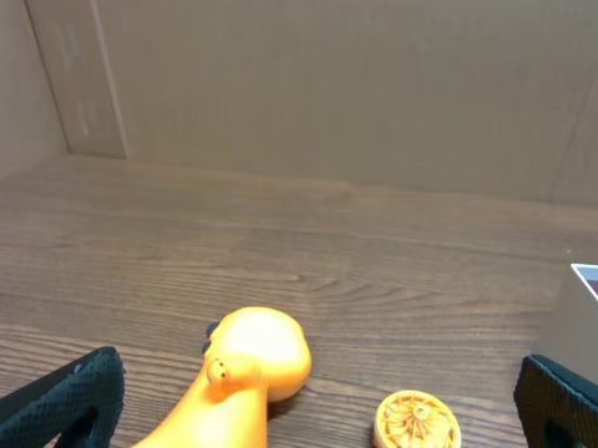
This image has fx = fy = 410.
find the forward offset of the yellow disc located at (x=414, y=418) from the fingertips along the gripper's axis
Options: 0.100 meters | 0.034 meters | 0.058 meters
0.100 meters
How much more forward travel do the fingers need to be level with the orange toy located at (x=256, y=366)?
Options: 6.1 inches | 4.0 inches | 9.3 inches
4.0 inches
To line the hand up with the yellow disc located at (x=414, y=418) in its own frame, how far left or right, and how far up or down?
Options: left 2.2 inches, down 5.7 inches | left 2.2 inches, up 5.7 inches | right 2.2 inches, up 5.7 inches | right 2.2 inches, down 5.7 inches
right 2.2 inches, down 5.7 inches
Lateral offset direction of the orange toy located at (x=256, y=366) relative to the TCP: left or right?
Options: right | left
left
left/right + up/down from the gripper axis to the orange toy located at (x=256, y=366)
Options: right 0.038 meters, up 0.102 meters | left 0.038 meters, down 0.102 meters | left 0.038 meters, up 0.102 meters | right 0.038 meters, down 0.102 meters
left 0.038 meters, down 0.102 meters
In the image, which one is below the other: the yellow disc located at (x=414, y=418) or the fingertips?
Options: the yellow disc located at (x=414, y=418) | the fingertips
the yellow disc located at (x=414, y=418)
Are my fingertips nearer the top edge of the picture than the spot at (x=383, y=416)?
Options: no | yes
yes
